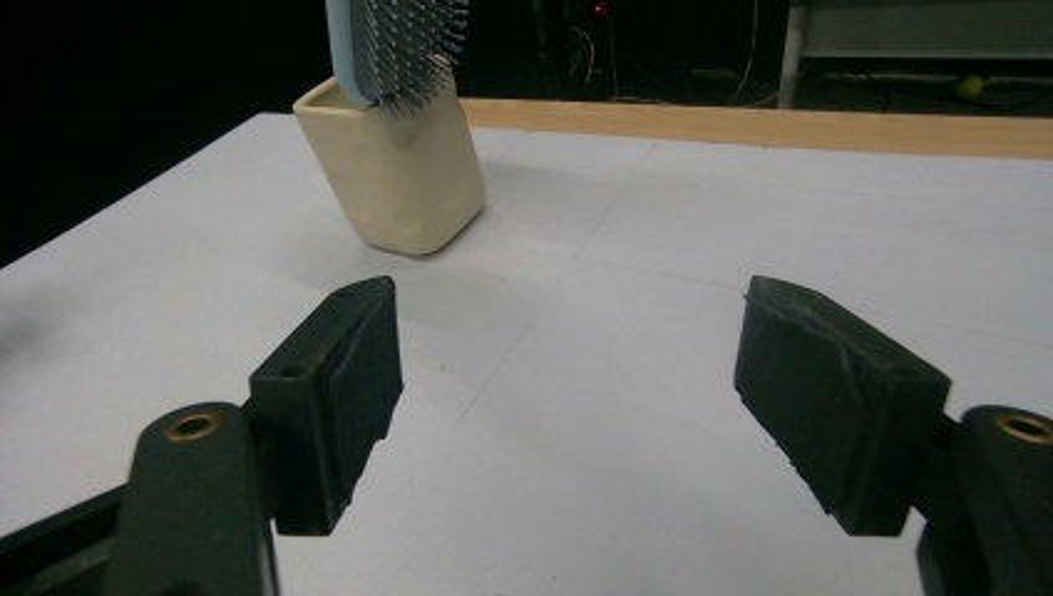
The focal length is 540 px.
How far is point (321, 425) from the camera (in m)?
0.07
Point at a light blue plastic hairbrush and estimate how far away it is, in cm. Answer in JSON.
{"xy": [396, 38], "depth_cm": 25.1}
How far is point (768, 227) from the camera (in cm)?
31.7
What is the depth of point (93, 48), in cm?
100.8
